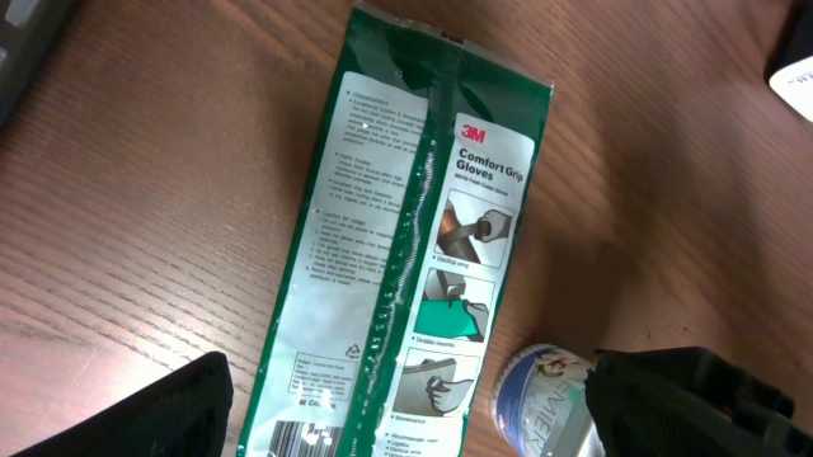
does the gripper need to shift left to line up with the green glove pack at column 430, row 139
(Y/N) N
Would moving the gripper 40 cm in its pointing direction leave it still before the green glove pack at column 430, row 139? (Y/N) N
